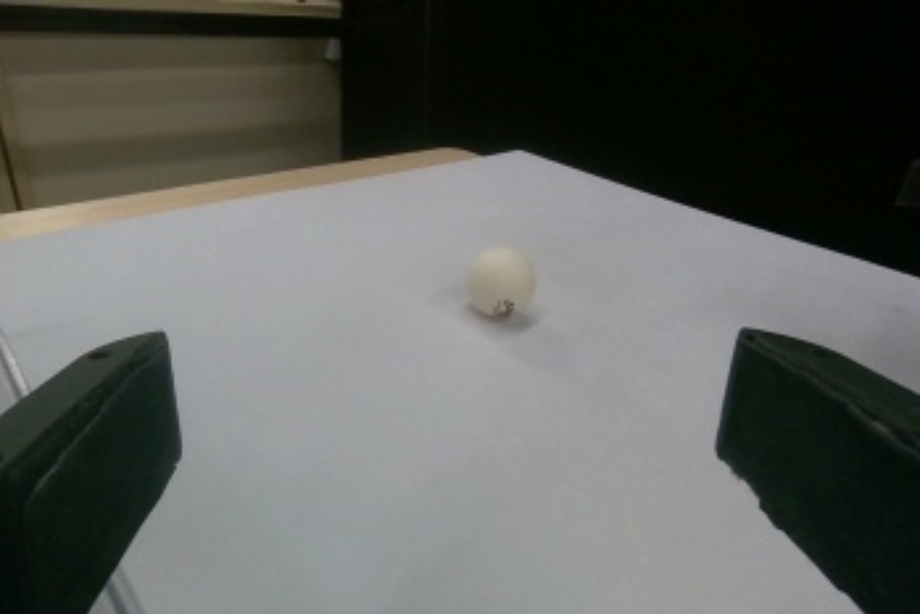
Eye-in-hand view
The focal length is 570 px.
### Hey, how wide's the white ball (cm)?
3.6 cm

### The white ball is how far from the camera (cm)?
31.3 cm

